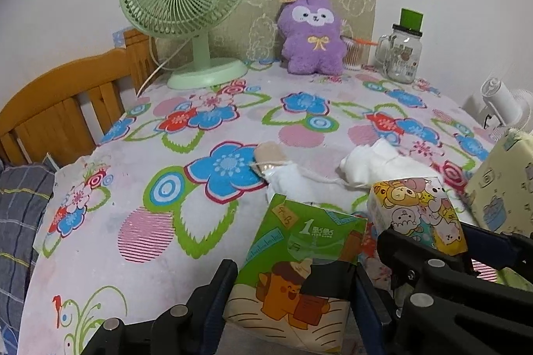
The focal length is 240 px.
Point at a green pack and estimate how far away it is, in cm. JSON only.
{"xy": [288, 297], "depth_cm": 9.4}
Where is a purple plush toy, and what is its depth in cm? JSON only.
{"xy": [314, 47], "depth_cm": 40.7}
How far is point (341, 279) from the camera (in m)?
0.099
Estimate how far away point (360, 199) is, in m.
0.210
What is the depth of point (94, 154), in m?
0.252
